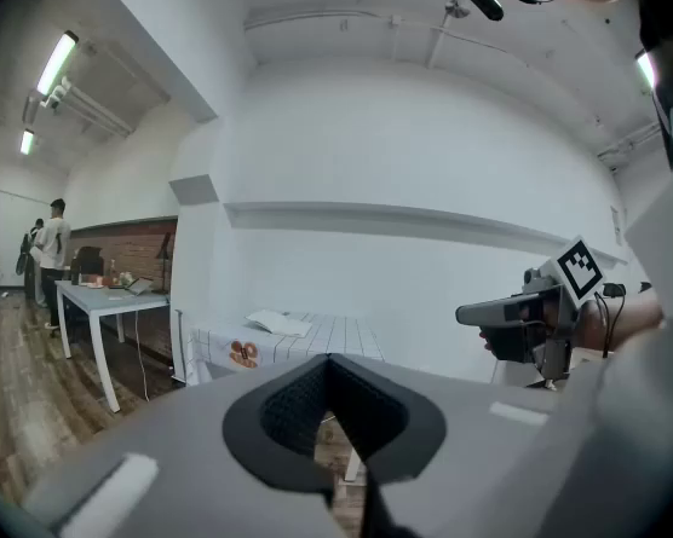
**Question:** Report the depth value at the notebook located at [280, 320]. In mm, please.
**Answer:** 897 mm

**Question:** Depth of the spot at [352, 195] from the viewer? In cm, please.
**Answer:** 108.4 cm

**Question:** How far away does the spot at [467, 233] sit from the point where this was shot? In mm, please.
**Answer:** 1212 mm

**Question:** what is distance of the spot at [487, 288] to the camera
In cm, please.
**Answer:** 118.8 cm

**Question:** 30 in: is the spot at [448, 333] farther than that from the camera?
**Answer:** Yes

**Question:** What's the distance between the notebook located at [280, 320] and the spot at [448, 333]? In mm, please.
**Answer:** 1170 mm

